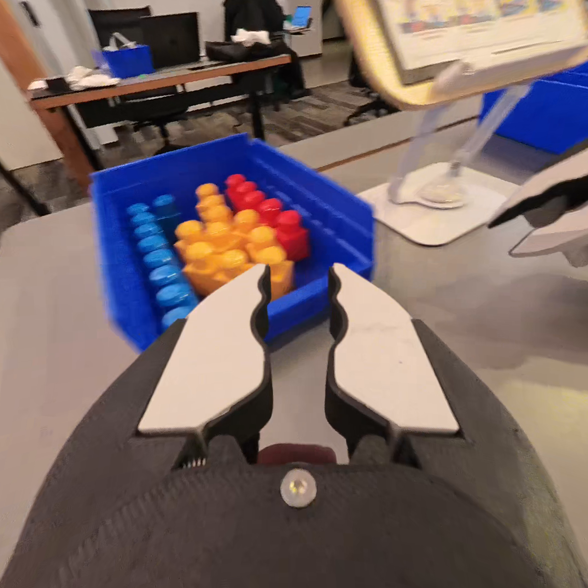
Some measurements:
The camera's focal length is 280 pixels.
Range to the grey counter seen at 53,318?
0.334 metres.
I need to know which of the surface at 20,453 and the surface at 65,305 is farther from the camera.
The surface at 65,305.
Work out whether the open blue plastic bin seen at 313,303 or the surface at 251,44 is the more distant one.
The surface at 251,44.
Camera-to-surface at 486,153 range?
0.527 metres.
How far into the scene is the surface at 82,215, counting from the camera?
0.505 metres.
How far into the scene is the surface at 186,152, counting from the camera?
0.383 metres.
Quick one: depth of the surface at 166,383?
0.073 metres.
